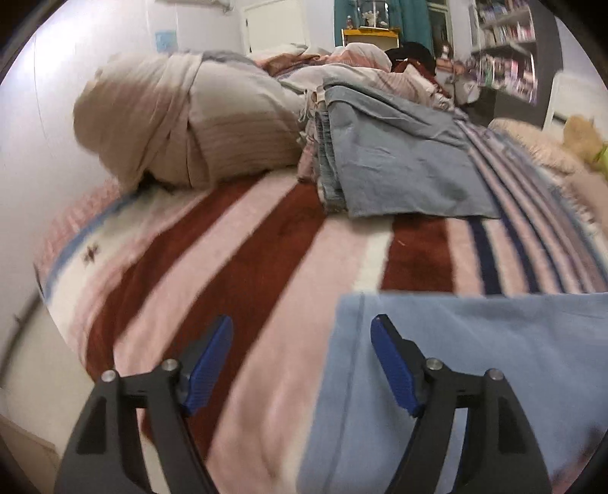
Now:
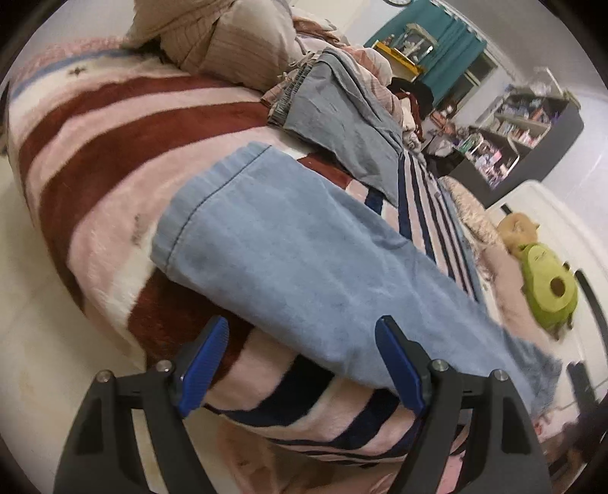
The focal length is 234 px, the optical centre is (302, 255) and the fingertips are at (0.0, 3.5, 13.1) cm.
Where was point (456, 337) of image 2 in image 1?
out of view
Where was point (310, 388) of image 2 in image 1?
out of view
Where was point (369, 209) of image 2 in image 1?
[497, 298]
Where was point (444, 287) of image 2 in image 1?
[578, 310]
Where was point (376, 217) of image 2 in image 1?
[507, 303]
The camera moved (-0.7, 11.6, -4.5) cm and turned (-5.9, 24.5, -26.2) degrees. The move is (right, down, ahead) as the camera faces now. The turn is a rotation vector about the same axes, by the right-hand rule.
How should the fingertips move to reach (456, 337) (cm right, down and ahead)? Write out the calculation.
In image 1: out of view, so can't triangulate
Depth by eye ≈ 20.2 cm
Right of the camera ≈ 16.8 cm
Down from the camera ≈ 8.9 cm
From the fingertips = (right, down, depth) − fingertips = (16.8, 8.9, 20.2) − (0.0, 3.5, 13.1) = (16.8, 5.4, 7.1) cm
Would closing now pinch that exact spot? no
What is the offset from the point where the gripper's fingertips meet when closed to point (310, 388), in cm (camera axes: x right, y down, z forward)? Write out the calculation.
In image 1: out of view, so can't triangulate
Depth by eye ≈ 14.2 cm
Right of the camera ≈ 0.6 cm
Down from the camera ≈ 9.2 cm
From the fingertips = (right, down, depth) − fingertips = (0.6, 9.2, 14.2) − (0.0, 3.5, 13.1) = (0.6, 5.7, 1.1) cm
Would closing now pinch that exact spot? no
